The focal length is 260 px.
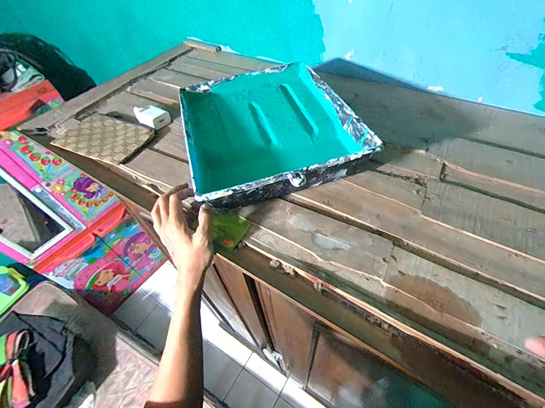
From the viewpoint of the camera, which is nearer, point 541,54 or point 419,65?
point 541,54

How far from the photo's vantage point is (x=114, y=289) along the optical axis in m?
2.186

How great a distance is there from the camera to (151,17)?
0.981 meters

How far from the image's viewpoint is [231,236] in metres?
0.405

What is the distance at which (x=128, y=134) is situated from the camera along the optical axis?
58.6cm

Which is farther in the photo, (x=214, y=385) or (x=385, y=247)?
(x=214, y=385)

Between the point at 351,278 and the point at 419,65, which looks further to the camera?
the point at 419,65

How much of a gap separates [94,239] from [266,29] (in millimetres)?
1760

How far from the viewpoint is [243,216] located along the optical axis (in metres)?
0.420

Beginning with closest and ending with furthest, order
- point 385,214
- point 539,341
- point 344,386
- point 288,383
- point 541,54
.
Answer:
point 539,341 < point 385,214 < point 541,54 < point 344,386 < point 288,383

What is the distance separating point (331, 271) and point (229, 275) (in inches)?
37.34

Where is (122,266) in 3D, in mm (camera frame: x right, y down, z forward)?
(-1232, 512, 2151)

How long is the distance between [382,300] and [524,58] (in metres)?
0.548

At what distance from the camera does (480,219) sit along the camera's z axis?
1.246 ft

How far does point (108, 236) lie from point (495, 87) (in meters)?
2.180

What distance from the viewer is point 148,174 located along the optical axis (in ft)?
1.694

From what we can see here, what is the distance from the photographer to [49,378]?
3.911 feet

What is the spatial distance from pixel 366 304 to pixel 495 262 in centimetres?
18.3

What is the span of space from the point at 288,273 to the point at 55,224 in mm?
2652

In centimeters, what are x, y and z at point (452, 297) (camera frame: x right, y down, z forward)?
(21.7, 11.3, 31.7)

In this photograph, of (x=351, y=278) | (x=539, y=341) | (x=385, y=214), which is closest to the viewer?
(x=539, y=341)

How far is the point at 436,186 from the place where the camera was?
0.429m

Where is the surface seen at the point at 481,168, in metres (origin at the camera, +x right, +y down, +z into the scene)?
(0.356, -0.060, 0.447)
